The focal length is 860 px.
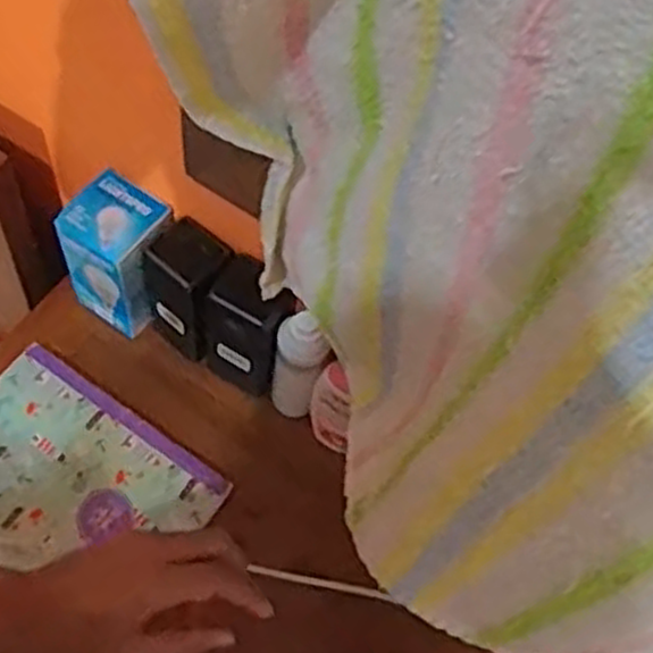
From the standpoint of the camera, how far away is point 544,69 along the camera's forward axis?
26.2cm

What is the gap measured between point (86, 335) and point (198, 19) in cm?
48.2

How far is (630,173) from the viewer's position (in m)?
0.263

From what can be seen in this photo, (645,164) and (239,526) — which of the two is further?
(239,526)

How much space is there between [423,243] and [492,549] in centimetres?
13.9

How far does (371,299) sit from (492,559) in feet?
0.466

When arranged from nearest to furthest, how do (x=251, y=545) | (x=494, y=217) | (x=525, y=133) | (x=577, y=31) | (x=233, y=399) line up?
(x=577, y=31), (x=525, y=133), (x=494, y=217), (x=251, y=545), (x=233, y=399)

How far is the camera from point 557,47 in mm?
252

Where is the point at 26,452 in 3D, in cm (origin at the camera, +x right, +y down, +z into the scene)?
(-24.0, 10.1, 67.0)

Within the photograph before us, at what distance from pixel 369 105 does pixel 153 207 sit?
0.325 metres

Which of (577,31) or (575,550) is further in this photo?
(575,550)

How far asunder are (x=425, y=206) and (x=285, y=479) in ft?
1.278

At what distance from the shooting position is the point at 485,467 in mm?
362

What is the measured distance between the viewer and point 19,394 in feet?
2.264

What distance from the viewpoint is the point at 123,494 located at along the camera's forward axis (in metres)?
0.667

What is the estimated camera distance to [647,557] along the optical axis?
12.96 inches

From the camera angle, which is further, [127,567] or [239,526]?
[239,526]

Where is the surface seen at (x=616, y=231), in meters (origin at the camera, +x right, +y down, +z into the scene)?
(0.087, -0.030, 0.275)

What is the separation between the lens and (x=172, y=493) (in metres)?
0.671

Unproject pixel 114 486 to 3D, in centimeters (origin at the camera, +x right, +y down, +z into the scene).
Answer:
(-16.7, 12.6, 66.9)

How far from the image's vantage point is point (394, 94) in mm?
359

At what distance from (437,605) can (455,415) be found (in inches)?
5.35

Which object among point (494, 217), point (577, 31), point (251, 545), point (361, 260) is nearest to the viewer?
point (577, 31)
